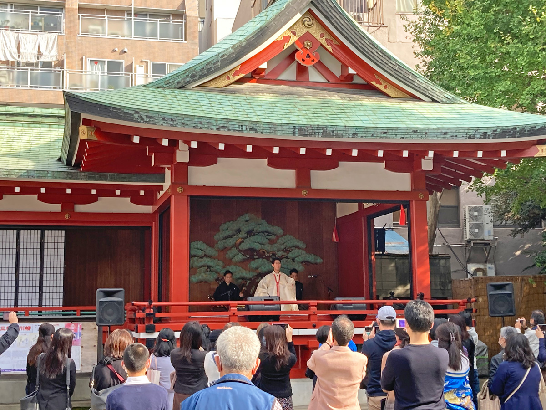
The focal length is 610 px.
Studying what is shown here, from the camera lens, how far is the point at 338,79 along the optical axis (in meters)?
12.1

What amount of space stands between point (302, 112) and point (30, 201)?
21.9 feet

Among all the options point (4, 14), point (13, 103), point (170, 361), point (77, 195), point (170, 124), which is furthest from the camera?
point (4, 14)

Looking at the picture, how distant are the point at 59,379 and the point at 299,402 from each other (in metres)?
4.51

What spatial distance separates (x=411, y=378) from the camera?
4.45 meters

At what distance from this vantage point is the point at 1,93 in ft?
92.6

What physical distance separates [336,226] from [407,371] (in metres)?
11.1

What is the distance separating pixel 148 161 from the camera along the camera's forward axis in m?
12.0

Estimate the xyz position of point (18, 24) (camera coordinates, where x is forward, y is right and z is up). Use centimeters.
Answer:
(3072, -1283, 909)

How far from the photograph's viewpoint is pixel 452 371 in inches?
213

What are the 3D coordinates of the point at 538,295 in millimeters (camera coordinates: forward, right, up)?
(16797, 7305, -2502)

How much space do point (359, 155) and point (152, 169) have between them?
4364 mm

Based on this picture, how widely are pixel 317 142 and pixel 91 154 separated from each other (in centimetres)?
408

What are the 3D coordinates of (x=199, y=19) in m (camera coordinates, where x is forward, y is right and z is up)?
(39.62, -4.78, 12.03)

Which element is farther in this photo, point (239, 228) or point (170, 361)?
point (239, 228)

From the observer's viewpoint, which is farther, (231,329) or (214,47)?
(214,47)

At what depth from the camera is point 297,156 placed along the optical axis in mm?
11258

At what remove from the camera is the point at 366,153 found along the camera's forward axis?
11102mm

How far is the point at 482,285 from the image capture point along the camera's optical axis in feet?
54.4

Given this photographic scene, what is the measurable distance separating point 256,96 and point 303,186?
1.88m

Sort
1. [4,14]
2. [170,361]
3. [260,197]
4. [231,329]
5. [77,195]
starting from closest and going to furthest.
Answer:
[231,329] → [170,361] → [260,197] → [77,195] → [4,14]

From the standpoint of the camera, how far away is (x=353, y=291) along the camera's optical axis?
14.5m
